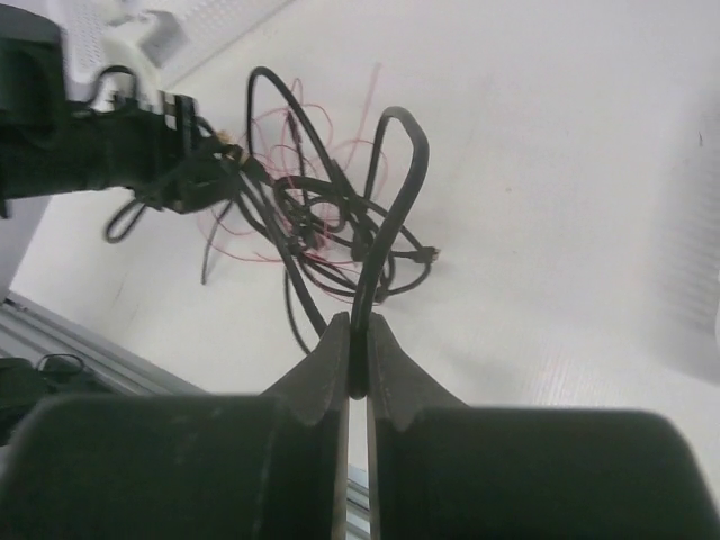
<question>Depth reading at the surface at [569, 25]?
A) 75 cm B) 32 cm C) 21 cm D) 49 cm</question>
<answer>D</answer>
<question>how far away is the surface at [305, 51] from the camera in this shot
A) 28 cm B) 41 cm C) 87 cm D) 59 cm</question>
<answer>D</answer>
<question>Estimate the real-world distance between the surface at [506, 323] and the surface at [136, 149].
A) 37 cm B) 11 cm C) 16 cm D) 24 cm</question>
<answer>A</answer>
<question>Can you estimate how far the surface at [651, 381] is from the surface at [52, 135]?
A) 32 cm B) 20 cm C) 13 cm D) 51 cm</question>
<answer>D</answer>
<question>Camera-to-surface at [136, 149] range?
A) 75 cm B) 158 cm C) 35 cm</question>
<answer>C</answer>
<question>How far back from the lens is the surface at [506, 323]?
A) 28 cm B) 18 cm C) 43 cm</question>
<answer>C</answer>
